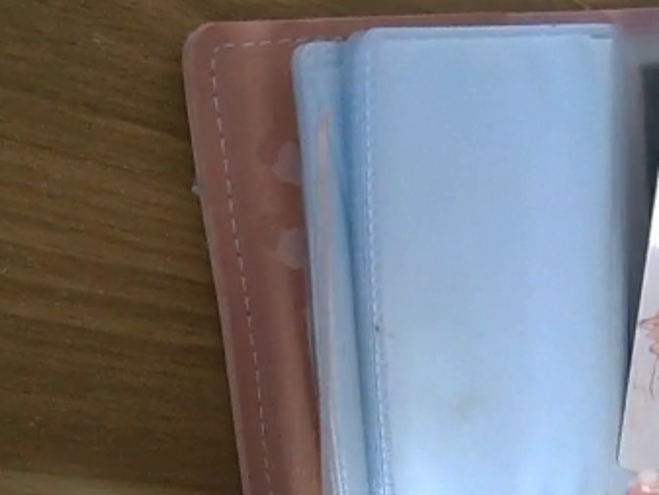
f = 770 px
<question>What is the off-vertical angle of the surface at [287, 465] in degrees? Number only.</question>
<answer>63</answer>
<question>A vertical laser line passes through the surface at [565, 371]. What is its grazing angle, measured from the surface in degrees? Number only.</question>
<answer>87</answer>
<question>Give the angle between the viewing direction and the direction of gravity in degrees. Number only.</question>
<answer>27</answer>
